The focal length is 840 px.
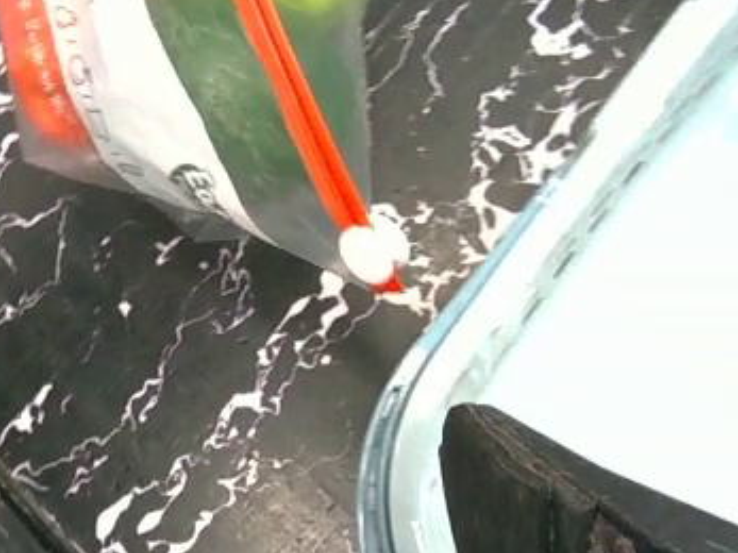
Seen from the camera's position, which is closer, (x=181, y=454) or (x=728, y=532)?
(x=728, y=532)

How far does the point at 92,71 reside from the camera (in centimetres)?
24.0

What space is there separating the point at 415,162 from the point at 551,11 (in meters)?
0.088

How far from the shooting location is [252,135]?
8.74 inches

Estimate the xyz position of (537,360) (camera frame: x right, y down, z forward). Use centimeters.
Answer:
(6.9, 3.6, 36.2)

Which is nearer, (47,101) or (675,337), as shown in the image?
(47,101)

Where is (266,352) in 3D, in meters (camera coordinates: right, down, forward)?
(-0.047, 0.034, 0.378)

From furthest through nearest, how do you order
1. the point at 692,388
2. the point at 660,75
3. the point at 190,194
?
the point at 692,388, the point at 190,194, the point at 660,75

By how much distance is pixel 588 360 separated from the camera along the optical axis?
360mm

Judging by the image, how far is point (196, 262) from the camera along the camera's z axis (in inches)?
15.19

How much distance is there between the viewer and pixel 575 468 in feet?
0.365

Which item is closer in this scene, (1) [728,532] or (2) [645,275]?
(1) [728,532]

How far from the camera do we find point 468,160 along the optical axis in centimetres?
38.2

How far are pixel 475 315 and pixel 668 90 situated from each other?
7.0 cm

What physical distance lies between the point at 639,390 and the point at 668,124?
0.110 m

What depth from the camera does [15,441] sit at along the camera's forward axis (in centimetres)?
38.1

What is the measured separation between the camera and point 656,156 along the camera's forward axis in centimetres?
37.0

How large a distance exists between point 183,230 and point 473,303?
0.218 m

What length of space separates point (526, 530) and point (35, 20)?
220 mm

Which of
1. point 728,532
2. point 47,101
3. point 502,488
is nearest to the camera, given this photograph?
point 728,532

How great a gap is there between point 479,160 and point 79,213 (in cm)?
18.9

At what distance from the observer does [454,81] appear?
388mm

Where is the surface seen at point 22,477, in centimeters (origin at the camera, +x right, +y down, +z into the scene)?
(-16.6, 9.6, 37.9)
